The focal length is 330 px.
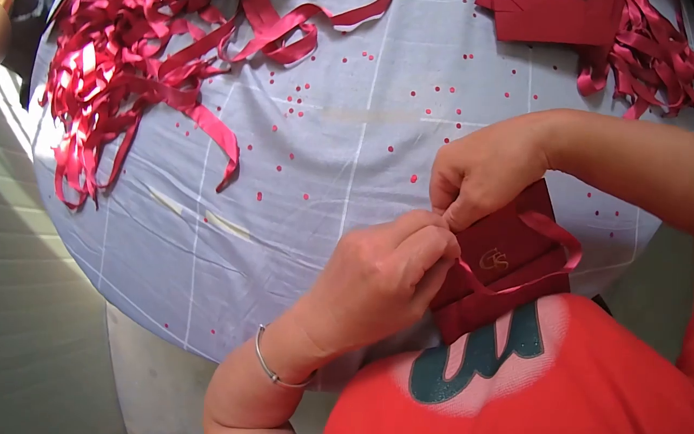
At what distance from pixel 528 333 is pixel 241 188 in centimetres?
30.2

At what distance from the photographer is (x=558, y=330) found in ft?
0.668

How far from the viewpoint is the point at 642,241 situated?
0.276m

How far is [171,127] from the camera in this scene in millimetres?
352

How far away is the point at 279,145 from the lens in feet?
1.080

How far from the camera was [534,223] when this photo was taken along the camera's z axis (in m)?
0.250

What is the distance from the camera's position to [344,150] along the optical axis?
0.320 meters

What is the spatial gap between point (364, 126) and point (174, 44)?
11.45 inches

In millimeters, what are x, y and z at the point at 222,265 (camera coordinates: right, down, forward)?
(-133, 53, 334)

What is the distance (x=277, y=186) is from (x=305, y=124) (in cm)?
6.9

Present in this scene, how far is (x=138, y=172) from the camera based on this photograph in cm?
35.5

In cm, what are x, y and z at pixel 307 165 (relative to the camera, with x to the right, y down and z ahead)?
(-4.0, -5.1, 32.5)

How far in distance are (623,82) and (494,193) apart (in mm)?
278

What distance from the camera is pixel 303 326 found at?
229 mm

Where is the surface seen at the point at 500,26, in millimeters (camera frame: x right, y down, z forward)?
(163, -206, 290)

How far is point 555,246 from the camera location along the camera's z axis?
0.269m
